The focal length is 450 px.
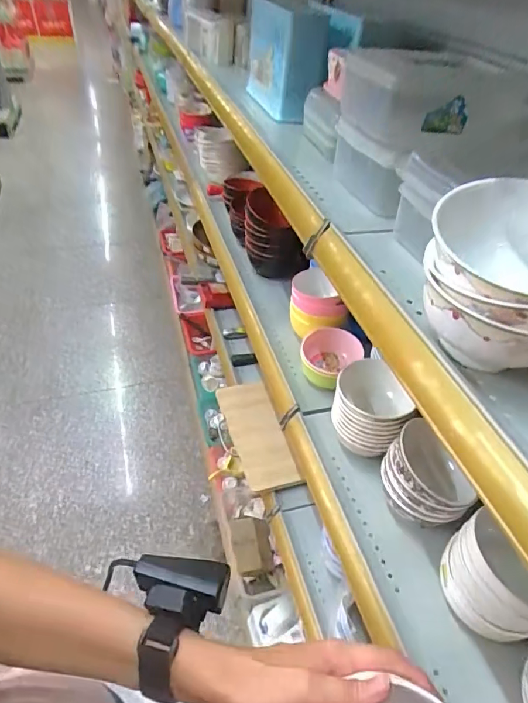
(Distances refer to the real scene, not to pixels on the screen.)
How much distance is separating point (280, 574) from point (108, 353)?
4.690 feet

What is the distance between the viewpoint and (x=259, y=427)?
1112mm

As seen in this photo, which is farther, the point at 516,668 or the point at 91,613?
the point at 516,668

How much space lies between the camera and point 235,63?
1.165 m

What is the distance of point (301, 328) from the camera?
0.798 metres

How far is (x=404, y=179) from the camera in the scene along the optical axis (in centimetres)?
47.3

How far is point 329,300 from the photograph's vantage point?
77.3 cm

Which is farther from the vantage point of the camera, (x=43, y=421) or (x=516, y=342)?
(x=43, y=421)

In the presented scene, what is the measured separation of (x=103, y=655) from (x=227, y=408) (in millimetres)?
808

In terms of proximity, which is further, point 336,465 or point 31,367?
point 31,367

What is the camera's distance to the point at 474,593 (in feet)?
1.571

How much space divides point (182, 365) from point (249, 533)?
978 millimetres

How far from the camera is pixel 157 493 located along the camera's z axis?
5.502 ft

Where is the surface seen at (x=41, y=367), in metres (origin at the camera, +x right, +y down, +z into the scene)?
(-1.068, 0.077, 2.151)

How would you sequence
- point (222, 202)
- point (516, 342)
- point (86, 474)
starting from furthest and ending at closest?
point (86, 474)
point (222, 202)
point (516, 342)

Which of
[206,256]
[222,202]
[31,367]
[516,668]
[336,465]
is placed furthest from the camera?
[31,367]

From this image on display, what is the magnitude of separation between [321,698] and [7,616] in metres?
0.222

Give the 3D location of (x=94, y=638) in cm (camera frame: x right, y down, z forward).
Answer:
(-12.1, 20.5, 31.9)

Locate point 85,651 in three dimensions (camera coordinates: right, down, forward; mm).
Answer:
(-128, 215, 319)

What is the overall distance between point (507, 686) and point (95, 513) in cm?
145.4

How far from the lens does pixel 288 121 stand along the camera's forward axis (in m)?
0.801

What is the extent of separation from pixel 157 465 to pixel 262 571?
71.9cm

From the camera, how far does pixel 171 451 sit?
1795mm
